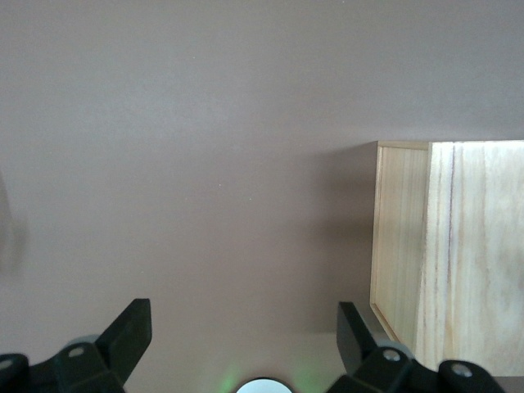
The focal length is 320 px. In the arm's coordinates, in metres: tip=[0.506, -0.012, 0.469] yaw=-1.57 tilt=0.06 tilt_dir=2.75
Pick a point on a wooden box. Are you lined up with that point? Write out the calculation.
Wooden box: pixel (448, 270)
Going straight down, the gripper lands at: (265, 195)
Error right in the image ≈ 0.257 m
Error up in the image ≈ -0.080 m
Image right, in the arm's axes = (cos(yaw), sin(yaw)) = (cos(-1.57), sin(-1.57)) = (0.001, -1.000)
Image up, in the arm's axes = (-sin(yaw), cos(yaw)) = (1.000, 0.001)
Move = error right * image right + error up * image up = 0.257 * (0.001, -1.000) + (-0.080) * (1.000, 0.001) = (-0.080, -0.257) m
Target = tip + move = (0.506, -0.012) + (-0.080, -0.257) = (0.426, -0.269) m
Distance to move = sqrt((-0.080)^2 + (-0.257)^2) = 0.269 m
Lined up (within 0.02 m)? 0.269 >= 0.02, so no
